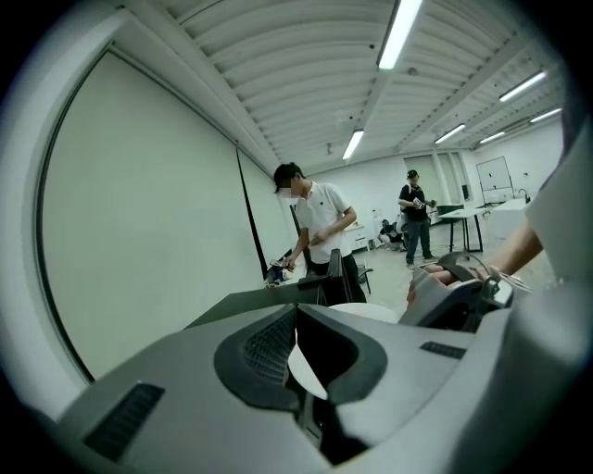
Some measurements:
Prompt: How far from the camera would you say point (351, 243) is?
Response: Approx. 3.89 m

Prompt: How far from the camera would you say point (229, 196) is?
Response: Approx. 1.32 m

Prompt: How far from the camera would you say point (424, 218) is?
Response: Approx. 1.92 m

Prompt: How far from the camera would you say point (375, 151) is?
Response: Approx. 3.71 m

